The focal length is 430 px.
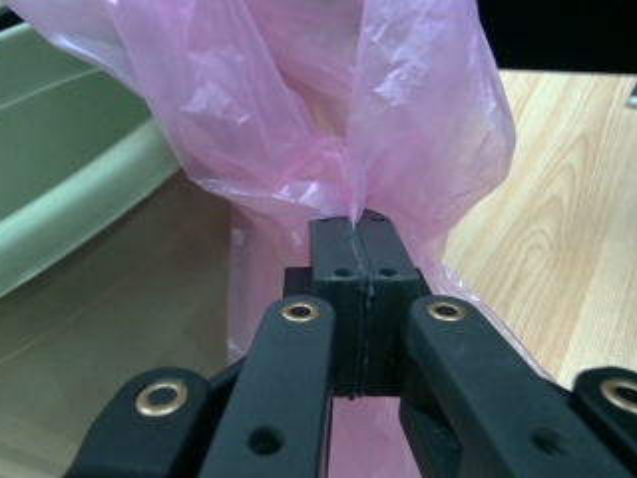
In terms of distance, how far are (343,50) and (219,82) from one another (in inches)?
1.37

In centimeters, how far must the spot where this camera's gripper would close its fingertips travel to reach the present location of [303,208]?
2.0

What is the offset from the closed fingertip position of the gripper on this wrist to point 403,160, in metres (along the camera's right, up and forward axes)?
(0.015, 0.029, 0.002)

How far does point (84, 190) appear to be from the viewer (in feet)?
0.324

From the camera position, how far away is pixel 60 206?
9.6cm

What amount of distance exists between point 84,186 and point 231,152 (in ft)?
0.118

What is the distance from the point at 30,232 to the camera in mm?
94

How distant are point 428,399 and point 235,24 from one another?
9.3 cm

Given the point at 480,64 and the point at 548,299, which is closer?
the point at 480,64

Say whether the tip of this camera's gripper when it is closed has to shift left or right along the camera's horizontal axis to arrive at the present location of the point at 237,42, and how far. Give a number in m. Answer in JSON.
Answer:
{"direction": "left", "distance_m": 0.028}

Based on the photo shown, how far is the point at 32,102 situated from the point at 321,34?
0.767 ft

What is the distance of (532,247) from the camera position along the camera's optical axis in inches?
11.49

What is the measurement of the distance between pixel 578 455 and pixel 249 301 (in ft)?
0.401

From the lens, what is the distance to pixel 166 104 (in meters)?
0.105

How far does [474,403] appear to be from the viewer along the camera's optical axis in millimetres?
54

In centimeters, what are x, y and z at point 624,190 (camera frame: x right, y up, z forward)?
(21.6, 3.4, 30.6)

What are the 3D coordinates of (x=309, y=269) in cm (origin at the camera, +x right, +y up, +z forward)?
(-0.2, -0.7, 9.8)

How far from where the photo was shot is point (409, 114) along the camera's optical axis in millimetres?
110

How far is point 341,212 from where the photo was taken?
4.56 inches

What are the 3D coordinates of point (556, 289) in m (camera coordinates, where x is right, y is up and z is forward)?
(0.146, -0.031, 0.266)

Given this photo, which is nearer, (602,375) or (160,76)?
(602,375)

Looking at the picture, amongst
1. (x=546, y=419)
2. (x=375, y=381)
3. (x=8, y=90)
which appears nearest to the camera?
(x=546, y=419)

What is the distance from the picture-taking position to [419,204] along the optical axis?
0.420 feet

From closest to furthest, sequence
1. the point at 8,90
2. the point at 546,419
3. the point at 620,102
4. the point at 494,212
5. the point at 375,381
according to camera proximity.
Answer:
the point at 546,419
the point at 375,381
the point at 8,90
the point at 494,212
the point at 620,102

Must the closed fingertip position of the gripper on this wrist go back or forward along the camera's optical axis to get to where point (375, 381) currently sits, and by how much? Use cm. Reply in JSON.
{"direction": "back", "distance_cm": 2.6}

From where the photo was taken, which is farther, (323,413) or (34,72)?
(34,72)

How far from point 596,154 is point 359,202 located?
1.010 ft
